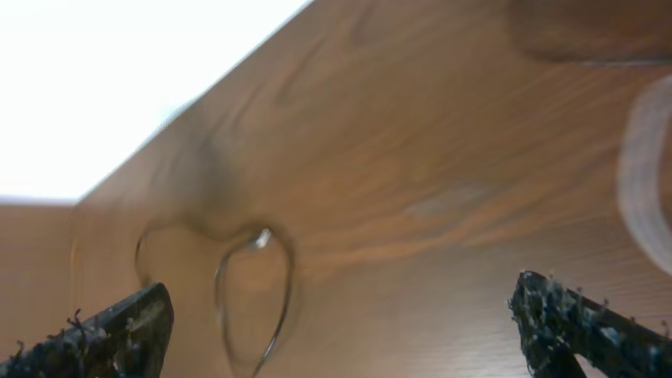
> Find the distance between the surface at (632,134) and the camera. In inches, please.
9.4 inches
> What's the range from the camera to the surface at (59,105) in inches?
22.6 inches
> Please determine how far apart the surface at (470,174) and the surface at (194,333) are. In inches, please.
20.1 inches
> For this image, determine the depth of the surface at (551,53). In inches, please.
10.8 inches
> What is the distance between the camera and the surface at (176,150) in inches?
25.6 inches
